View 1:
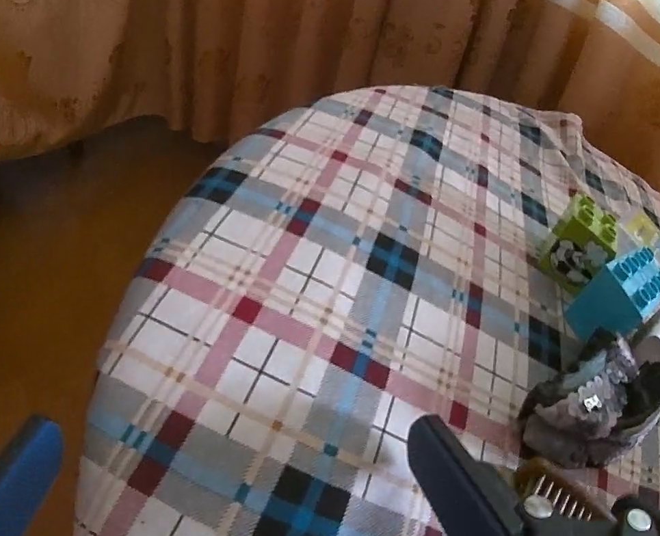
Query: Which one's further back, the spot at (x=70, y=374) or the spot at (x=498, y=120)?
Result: spot at (x=70, y=374)
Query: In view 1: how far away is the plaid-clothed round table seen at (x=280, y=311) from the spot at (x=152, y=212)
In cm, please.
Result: 95.8
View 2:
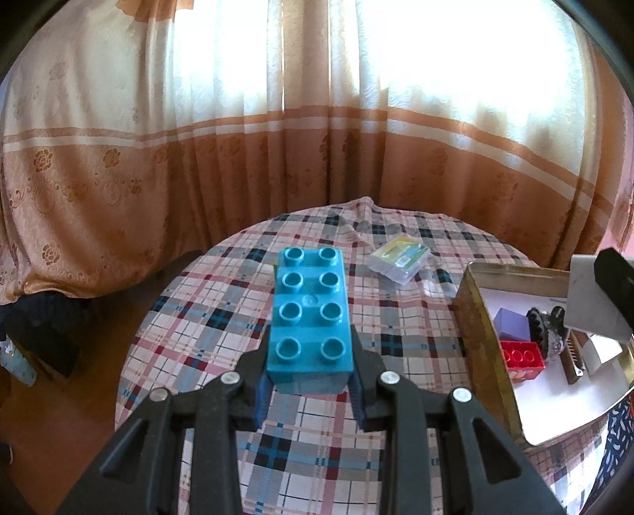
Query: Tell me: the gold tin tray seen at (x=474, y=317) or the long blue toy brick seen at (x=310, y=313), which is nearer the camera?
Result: long blue toy brick
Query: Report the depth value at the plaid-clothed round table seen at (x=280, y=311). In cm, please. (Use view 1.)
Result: 13.7
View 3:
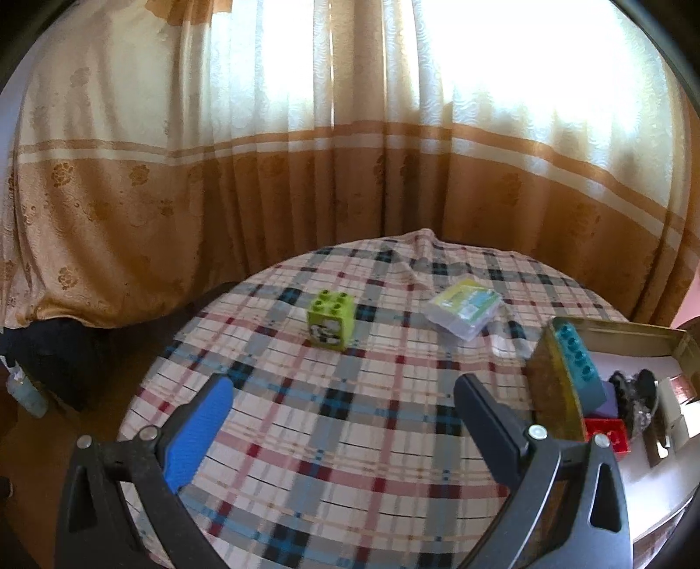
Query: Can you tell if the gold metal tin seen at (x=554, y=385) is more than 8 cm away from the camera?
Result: Yes
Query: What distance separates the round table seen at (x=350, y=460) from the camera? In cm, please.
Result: 14.7
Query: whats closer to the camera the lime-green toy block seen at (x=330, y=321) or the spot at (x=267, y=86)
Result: lime-green toy block seen at (x=330, y=321)
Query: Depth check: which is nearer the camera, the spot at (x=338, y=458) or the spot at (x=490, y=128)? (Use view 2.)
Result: spot at (x=338, y=458)
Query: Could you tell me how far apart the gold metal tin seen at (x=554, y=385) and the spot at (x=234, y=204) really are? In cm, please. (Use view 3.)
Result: 115.8
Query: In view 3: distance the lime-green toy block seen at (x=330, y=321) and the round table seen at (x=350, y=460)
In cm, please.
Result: 10.5
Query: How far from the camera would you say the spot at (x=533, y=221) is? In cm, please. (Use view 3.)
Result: 41.5
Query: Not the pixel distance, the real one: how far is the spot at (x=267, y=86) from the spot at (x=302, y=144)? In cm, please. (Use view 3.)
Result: 25.5
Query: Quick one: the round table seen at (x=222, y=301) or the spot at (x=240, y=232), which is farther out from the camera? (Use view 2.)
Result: spot at (x=240, y=232)
